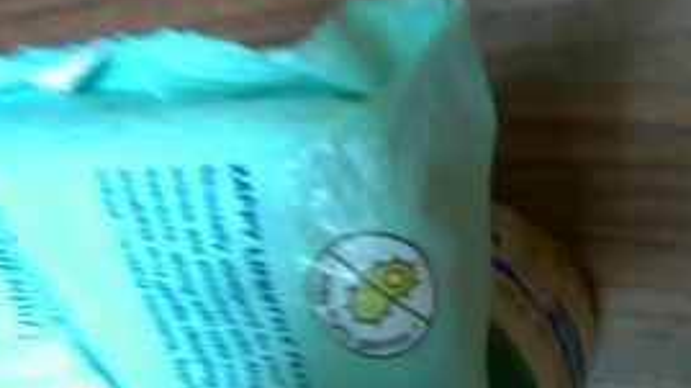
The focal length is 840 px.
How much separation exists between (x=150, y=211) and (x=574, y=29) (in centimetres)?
11.5

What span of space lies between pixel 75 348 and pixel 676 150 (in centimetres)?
12.6

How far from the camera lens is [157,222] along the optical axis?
8.8 cm

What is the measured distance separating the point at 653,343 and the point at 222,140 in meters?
0.134

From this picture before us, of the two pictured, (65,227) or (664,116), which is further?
(664,116)

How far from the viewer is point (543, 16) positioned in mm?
176

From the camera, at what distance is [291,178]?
0.081 m

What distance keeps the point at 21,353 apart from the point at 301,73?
50 mm

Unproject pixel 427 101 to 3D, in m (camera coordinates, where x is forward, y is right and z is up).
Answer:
(0.083, 0.008, 0.009)

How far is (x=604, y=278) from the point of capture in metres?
0.183

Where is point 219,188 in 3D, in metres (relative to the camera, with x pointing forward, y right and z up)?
(0.084, -0.012, 0.000)

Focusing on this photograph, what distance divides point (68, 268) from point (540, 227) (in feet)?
0.378

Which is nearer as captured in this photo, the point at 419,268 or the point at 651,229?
the point at 419,268

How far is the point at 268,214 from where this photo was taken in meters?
0.083

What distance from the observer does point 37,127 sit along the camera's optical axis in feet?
0.305

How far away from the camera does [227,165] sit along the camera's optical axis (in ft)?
0.273

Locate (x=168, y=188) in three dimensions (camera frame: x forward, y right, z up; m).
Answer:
(0.087, -0.017, 0.000)

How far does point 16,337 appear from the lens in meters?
0.104

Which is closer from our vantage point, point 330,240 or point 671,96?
point 330,240

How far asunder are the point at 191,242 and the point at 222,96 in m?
0.015

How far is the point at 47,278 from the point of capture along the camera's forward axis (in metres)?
0.098
